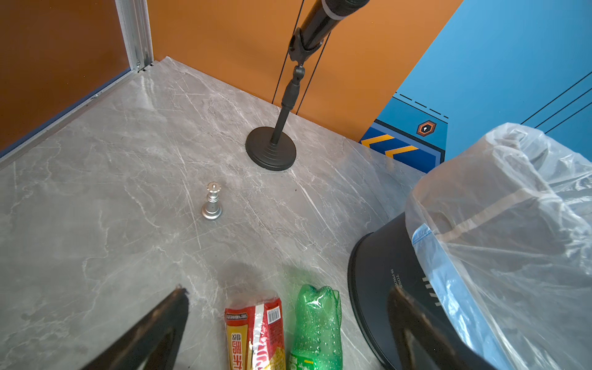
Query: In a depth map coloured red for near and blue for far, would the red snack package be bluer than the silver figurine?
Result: No
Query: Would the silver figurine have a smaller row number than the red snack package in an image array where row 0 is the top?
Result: Yes
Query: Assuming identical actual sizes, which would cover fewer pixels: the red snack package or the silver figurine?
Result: The silver figurine
